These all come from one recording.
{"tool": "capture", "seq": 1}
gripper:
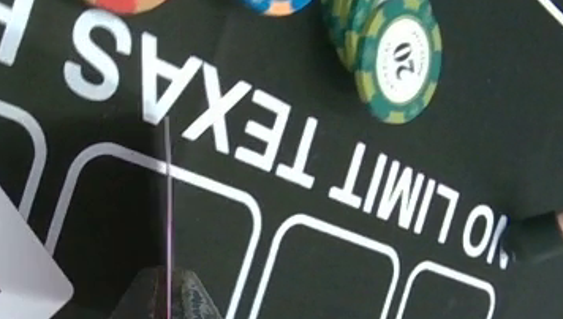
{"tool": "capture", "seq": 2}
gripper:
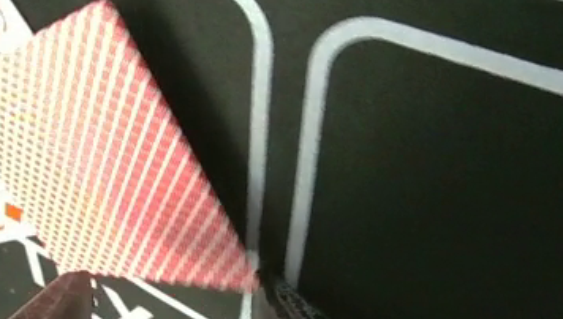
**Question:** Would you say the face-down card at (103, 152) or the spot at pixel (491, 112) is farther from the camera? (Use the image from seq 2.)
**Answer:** The face-down card at (103, 152)

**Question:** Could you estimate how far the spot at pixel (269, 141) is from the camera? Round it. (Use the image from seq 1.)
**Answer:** 9 in

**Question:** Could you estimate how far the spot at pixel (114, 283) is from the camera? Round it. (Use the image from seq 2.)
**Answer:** 7 in

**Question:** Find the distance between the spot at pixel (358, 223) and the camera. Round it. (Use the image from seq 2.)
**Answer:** 5 in

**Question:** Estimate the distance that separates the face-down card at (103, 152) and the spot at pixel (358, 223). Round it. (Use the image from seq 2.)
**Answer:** 2 in

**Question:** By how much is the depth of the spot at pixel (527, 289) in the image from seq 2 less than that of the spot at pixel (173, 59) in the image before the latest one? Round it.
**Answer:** 3 in

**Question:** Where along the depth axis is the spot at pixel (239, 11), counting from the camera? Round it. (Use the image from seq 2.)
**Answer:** 4 in

